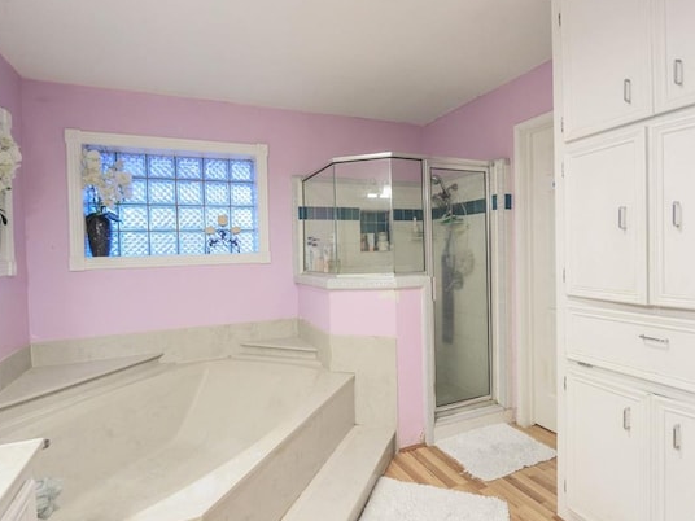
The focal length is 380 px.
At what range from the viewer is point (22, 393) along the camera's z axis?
204 centimetres

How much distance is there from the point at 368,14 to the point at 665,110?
1.31 meters

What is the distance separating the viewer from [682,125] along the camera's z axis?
4.04ft

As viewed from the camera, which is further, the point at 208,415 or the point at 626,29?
the point at 208,415

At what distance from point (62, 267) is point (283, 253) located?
1456 mm

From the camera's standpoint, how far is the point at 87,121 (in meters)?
2.58

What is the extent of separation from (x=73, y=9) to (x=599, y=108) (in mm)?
2312

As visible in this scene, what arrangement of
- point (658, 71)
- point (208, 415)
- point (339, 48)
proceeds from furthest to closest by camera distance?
point (208, 415) → point (339, 48) → point (658, 71)

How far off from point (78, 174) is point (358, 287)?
198cm

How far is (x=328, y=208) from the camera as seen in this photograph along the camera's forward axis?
3.02 meters

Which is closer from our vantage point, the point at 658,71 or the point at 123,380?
the point at 658,71

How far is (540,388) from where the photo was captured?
258 cm

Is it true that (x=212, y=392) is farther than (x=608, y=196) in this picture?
Yes

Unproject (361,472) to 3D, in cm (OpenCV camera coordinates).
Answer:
(7, 106, 193)

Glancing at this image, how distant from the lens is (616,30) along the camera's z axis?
1390 millimetres

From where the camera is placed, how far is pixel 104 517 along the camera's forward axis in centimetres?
178

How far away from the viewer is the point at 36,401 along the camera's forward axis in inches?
80.3

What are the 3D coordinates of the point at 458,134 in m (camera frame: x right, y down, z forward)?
(0.90, -1.03, 3.11)

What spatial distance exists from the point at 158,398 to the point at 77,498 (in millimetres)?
644

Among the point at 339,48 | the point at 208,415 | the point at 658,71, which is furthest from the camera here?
the point at 208,415

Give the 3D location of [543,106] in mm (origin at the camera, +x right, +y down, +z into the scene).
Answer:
(1213, -948, 2344)

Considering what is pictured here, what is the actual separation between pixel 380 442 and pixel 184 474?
1.08 meters

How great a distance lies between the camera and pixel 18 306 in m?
2.33
